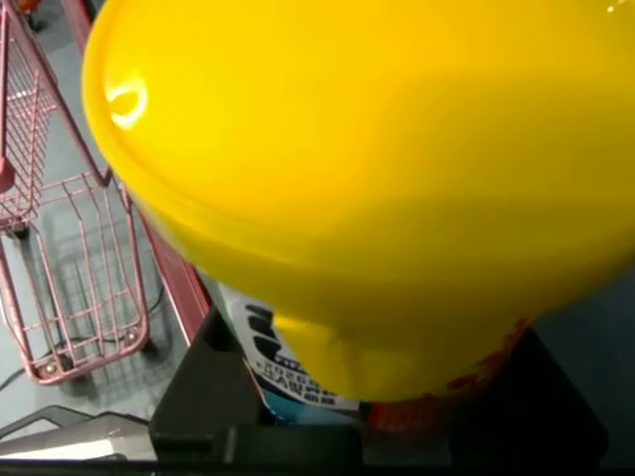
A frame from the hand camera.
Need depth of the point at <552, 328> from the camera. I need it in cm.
Roughly 25.1cm.

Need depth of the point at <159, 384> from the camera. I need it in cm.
Roughly 114.2cm.

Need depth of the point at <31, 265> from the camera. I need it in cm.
Roughly 128.8cm.

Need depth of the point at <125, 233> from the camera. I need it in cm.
Roughly 130.7cm.

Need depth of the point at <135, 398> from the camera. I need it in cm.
Roughly 114.2cm.

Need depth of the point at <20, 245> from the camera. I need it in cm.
Roughly 132.1cm.

